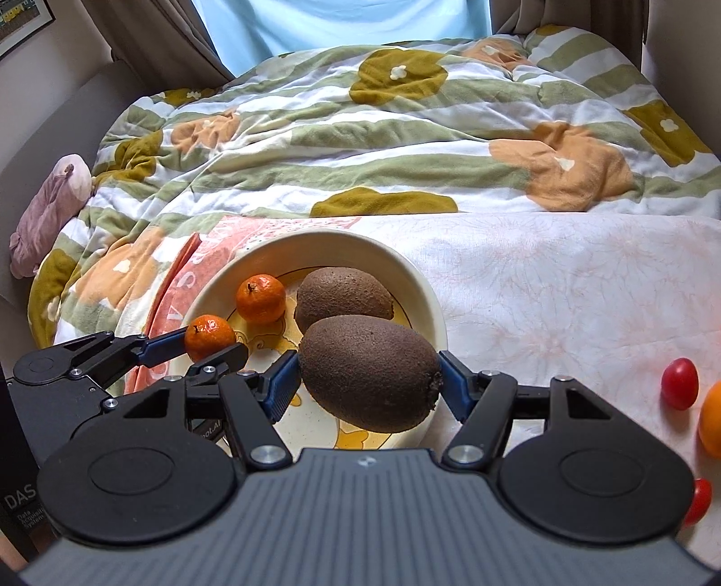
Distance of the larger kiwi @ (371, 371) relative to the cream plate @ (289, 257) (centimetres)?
17 centimeters
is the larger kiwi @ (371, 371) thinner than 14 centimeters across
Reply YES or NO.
YES
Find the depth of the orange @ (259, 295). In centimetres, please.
23 centimeters
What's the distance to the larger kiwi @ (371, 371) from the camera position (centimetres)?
11 centimeters
